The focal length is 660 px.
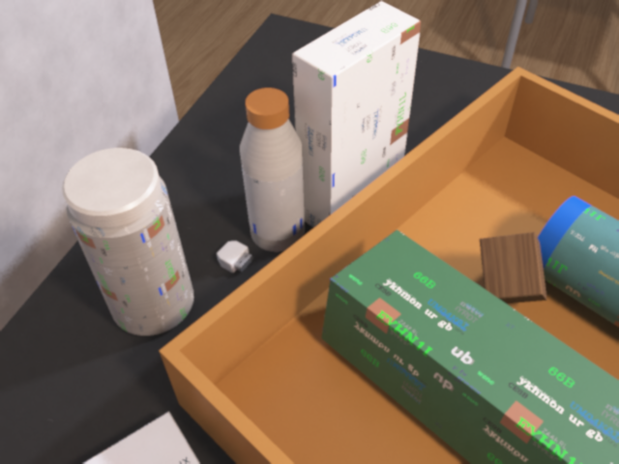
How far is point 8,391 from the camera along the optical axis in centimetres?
48.1

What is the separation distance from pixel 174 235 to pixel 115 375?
118mm

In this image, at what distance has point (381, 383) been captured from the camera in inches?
18.10

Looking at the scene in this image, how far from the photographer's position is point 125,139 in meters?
0.911

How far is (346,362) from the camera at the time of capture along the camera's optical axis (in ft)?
1.599

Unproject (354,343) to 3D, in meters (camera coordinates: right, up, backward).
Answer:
(0.031, -0.077, -0.460)

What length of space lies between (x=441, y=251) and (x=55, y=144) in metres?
0.484

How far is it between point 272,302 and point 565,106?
0.309 meters

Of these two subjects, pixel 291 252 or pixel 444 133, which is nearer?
pixel 291 252

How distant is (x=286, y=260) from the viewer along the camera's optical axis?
0.458 metres

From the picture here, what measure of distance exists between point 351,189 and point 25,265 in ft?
1.511

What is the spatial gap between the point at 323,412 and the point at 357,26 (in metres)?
0.273

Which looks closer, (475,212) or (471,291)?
(471,291)

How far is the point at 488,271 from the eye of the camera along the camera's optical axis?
45.6cm

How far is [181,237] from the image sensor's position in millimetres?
571

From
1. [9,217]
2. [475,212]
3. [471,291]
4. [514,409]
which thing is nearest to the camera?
[514,409]

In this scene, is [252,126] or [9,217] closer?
[252,126]

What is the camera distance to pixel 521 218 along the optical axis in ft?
1.882

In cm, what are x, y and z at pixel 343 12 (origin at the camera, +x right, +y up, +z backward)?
(12.7, 81.2, -245.1)

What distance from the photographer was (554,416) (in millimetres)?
382

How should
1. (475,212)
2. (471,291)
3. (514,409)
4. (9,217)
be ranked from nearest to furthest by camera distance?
(514,409) < (471,291) < (475,212) < (9,217)

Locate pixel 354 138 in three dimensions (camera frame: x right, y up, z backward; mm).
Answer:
(34, 70, -499)

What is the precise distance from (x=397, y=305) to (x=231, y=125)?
0.310m
